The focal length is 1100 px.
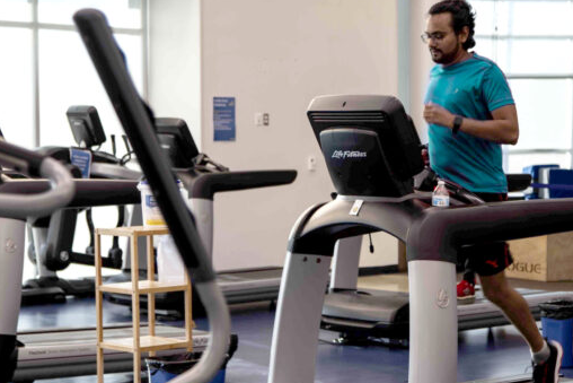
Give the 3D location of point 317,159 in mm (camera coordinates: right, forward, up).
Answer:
(288, 10160, 292)

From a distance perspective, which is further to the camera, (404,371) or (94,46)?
(404,371)

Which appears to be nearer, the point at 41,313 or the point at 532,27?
the point at 41,313

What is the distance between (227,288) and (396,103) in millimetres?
4403

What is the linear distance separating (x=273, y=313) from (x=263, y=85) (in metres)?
2.51

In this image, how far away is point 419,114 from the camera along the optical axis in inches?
409

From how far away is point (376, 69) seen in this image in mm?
10515

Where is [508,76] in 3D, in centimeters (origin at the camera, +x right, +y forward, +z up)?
(297, 1465, 154)

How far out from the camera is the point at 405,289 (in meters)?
9.17

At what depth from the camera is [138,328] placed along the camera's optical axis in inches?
173

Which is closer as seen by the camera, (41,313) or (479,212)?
(479,212)

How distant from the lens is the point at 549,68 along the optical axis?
1501 cm

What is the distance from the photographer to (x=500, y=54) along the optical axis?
1473 centimetres

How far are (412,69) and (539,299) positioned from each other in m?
3.83

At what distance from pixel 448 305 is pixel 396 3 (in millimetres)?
7576

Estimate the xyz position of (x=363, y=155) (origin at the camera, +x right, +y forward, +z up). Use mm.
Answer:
(259, 3674, 121)

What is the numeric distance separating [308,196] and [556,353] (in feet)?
19.8

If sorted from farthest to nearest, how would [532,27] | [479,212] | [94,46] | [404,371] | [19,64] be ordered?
[532,27]
[19,64]
[404,371]
[479,212]
[94,46]

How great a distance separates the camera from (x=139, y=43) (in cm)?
998

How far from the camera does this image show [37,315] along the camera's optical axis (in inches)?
307

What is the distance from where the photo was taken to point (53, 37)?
9486 mm

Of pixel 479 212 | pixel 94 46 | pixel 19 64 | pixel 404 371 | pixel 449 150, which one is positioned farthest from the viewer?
pixel 19 64

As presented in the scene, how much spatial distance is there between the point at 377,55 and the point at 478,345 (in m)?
4.50
